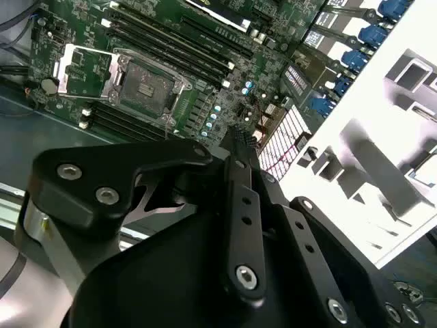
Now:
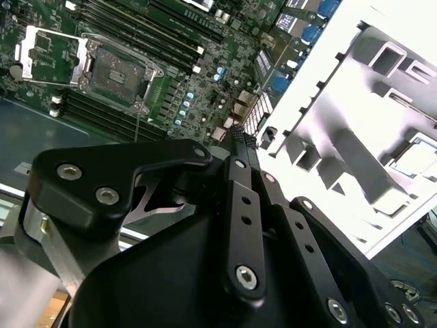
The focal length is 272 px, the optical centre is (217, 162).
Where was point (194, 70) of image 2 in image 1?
[223, 84]
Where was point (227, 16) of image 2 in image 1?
[262, 35]
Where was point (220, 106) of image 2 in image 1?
[246, 119]
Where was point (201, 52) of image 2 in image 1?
[231, 67]
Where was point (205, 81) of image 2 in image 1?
[233, 94]
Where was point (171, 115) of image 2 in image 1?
[197, 127]
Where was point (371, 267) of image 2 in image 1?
on the gripper
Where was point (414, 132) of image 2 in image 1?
[434, 143]
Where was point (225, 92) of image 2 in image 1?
[252, 105]
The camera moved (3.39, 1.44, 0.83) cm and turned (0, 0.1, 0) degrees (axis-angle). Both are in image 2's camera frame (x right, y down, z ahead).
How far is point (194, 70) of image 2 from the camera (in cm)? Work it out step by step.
Match in image 1: (223, 84)
Lens distortion: small
With the camera's turn undone = (223, 84) rotated by (0, -0.1, 0) degrees = (223, 84)
Shift in x = 223 − 194 = 29 px
Pixels from centre = 223 − 217 = 6 px
Depth = (focal length × move right − pixels from centre × move ahead) / shift = (272 × 3.39 − 6 × 0.83) / 29 = (922.08 − 4.98) / 29 = 917.1 / 29 = 31.6 cm
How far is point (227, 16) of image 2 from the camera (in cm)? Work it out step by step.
Match in image 1: (262, 35)
Lens distortion: small
With the camera's turn undone = (262, 35) rotated by (0, -0.1, 0) degrees = (262, 35)
Shift in x = 262 − 227 = 35 px
Pixels from centre = 262 − 217 = 45 px
Depth = (focal length × move right − pixels from centre × move ahead) / shift = (272 × 3.39 − 45 × 0.83) / 35 = (922.08 − 37.35) / 35 = 884.73 / 35 = 25.3 cm
